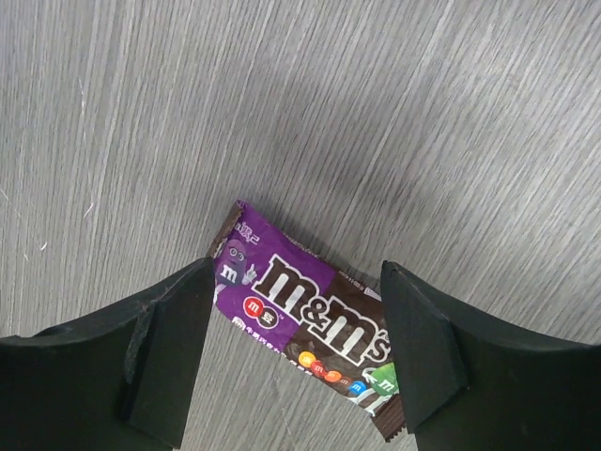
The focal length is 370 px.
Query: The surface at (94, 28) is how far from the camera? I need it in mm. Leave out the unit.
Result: 179
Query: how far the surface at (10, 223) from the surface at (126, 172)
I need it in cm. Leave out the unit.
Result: 9.8
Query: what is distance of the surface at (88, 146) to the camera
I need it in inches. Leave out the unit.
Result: 7.9
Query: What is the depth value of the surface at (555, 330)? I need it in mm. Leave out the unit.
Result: 169
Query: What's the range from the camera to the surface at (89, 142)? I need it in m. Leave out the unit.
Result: 0.199
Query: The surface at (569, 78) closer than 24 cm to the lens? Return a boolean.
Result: True
